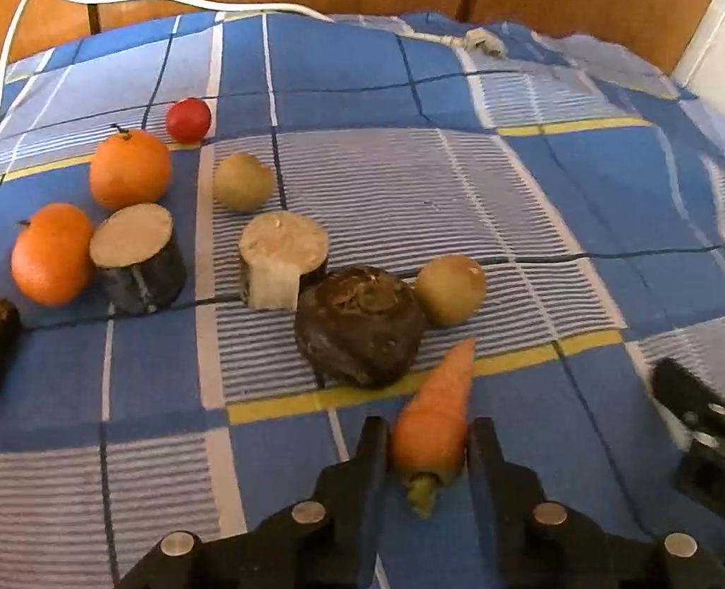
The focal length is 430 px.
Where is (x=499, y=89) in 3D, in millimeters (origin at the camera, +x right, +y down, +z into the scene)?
(86, -137, 253)

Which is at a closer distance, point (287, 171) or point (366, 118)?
point (287, 171)

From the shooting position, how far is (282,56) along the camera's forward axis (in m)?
0.27

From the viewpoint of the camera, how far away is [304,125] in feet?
0.74

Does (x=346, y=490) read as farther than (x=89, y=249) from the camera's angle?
No

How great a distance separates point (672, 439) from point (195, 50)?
0.37 m

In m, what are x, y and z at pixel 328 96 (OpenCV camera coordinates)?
(-0.024, -0.121, 0.248)

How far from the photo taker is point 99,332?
0.457 ft

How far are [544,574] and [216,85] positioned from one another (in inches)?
11.48

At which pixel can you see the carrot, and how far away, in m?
(436,418), 0.110 m

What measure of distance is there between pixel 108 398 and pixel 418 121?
8.48 inches

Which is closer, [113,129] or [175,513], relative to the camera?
[175,513]

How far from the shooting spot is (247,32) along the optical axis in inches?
10.79

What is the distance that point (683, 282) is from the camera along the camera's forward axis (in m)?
0.19

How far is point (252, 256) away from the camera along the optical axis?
0.456 feet

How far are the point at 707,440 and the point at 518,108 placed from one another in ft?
0.77

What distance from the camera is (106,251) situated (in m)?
0.13

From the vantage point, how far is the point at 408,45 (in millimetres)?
260
